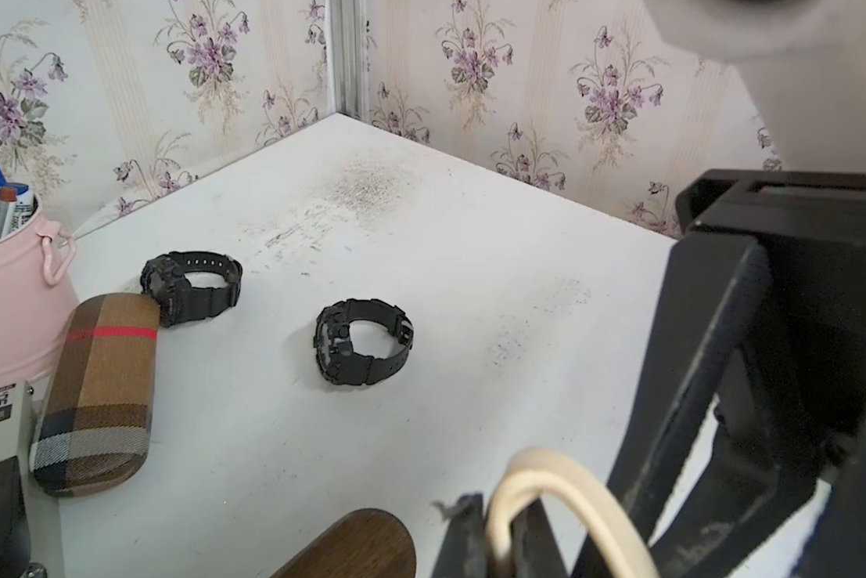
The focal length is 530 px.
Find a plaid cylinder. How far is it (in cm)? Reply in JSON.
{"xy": [91, 446], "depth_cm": 33.1}
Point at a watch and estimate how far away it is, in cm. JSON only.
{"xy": [185, 301], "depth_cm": 43.4}
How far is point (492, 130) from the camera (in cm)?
80.1
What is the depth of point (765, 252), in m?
0.109
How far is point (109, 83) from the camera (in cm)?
55.2
